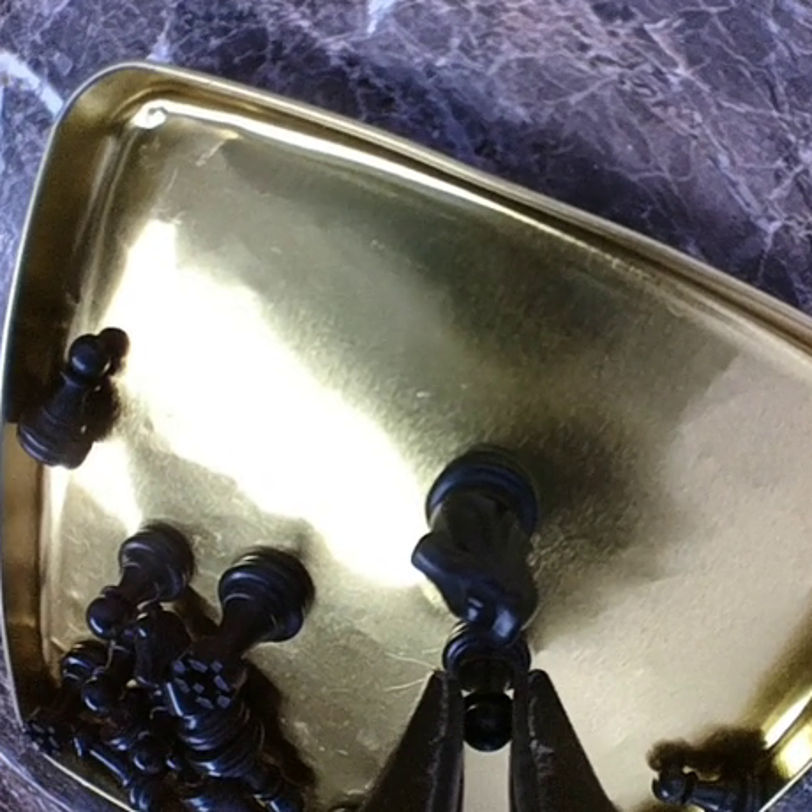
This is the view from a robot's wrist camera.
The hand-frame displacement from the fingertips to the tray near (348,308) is 2.1 cm left, 5.9 cm up and 2.5 cm forward.
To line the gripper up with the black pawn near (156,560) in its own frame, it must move 1.4 cm up.
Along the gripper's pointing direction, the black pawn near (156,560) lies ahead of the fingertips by 1.6 cm.
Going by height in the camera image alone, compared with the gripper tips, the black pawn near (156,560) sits higher.
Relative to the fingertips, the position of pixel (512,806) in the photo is lower.
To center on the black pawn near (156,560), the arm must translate left.
